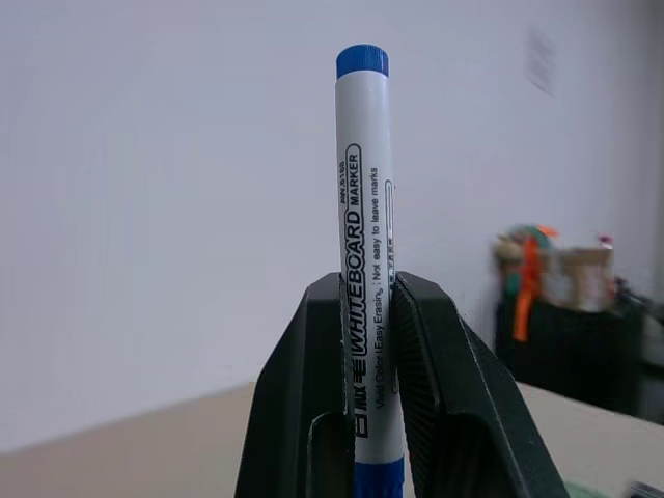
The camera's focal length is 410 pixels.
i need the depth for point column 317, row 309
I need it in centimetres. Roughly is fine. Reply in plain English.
Point column 317, row 309 appears at a camera distance of 7 cm.
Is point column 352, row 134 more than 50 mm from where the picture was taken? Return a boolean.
True
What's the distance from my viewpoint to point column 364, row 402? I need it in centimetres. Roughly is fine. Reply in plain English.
From the viewpoint of this photo, point column 364, row 402 is 9 cm away.
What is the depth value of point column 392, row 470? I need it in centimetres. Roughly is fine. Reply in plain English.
Point column 392, row 470 is at a depth of 9 cm.
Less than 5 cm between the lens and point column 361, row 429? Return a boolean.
False
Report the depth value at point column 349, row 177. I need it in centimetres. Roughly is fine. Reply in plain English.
The estimated depth of point column 349, row 177 from the camera is 9 cm.
